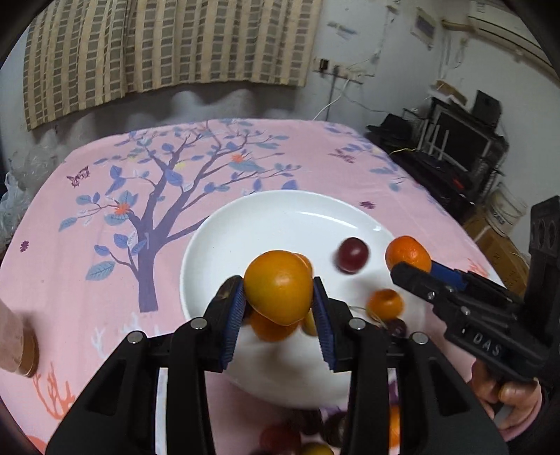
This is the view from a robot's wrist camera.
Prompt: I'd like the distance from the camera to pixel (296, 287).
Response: Somewhere near 10.3cm.

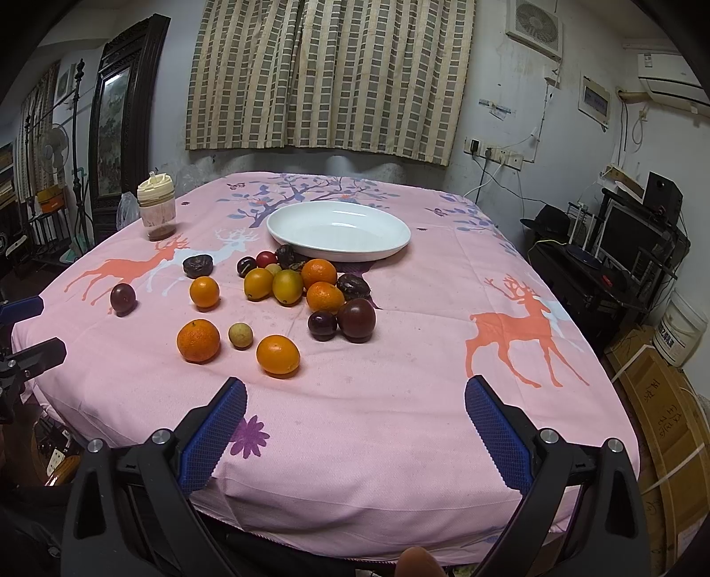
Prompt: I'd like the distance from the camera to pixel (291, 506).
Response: Somewhere near 14.5cm.

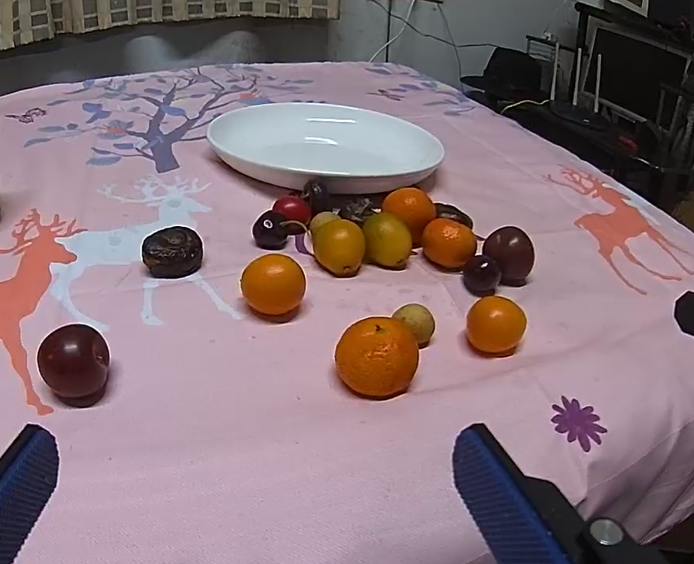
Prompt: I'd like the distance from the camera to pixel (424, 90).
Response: Somewhere near 87.1cm.

